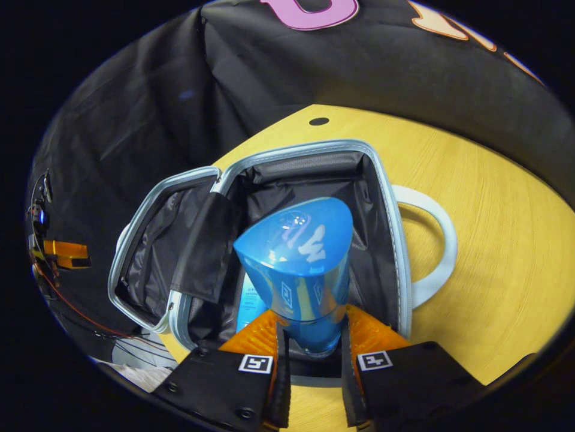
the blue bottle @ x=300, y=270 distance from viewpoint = 6 cm
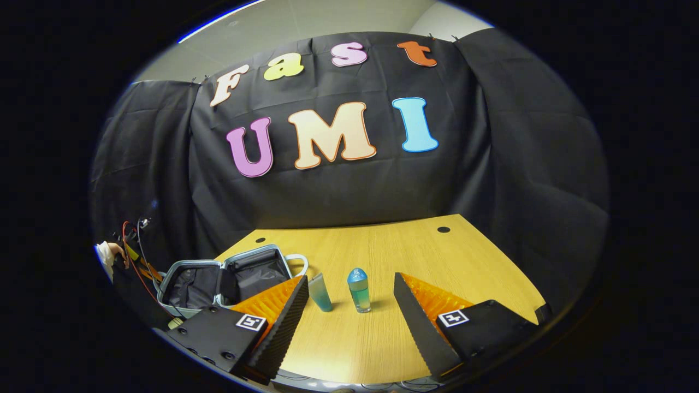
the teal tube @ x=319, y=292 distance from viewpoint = 32 cm
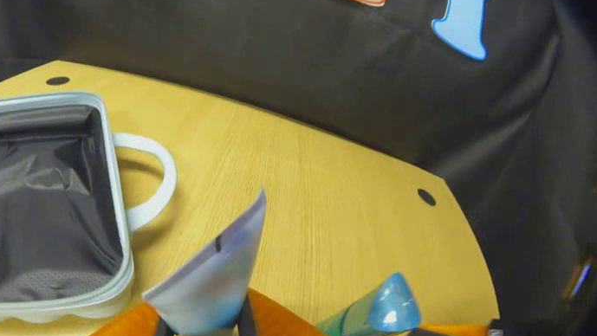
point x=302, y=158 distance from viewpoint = 51 cm
